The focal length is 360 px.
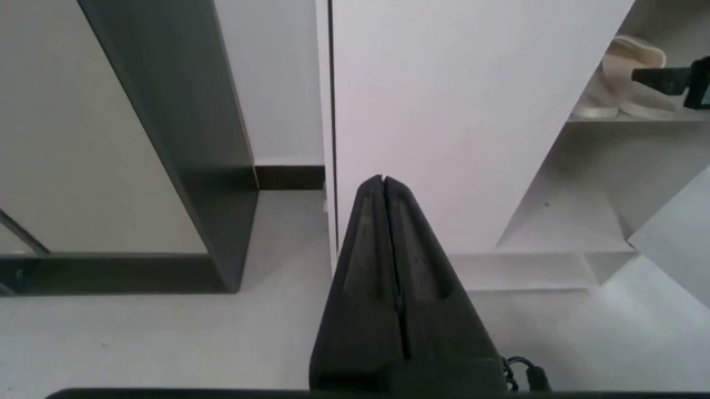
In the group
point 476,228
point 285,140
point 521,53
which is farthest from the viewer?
point 285,140

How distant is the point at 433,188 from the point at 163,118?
30.2 cm

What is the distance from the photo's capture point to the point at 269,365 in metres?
0.55

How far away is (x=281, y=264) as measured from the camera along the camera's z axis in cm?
66.5

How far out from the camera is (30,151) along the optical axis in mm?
363

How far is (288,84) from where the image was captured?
0.60m

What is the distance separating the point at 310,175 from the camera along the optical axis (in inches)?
29.70

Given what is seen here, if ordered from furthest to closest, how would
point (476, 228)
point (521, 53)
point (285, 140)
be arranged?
point (285, 140) → point (476, 228) → point (521, 53)

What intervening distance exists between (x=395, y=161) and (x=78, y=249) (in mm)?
457

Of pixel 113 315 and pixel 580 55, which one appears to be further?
pixel 113 315

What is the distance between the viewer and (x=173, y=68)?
0.39 meters

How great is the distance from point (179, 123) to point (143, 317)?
1.212 ft

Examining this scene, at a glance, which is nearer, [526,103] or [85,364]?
[526,103]

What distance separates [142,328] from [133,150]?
0.35 meters

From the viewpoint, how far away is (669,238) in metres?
0.49

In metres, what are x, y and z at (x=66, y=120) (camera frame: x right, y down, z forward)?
(-0.273, -0.081, 0.338)

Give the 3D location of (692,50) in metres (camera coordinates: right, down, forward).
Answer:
(0.430, -0.198, 0.458)

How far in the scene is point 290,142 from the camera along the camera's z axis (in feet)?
2.27

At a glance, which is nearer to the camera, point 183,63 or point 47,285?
point 183,63

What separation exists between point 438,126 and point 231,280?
0.42 m

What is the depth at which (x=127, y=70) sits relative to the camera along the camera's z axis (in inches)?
12.02

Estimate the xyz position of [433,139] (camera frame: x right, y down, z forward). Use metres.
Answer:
(0.080, -0.068, 0.370)

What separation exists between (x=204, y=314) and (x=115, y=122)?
14.43 inches
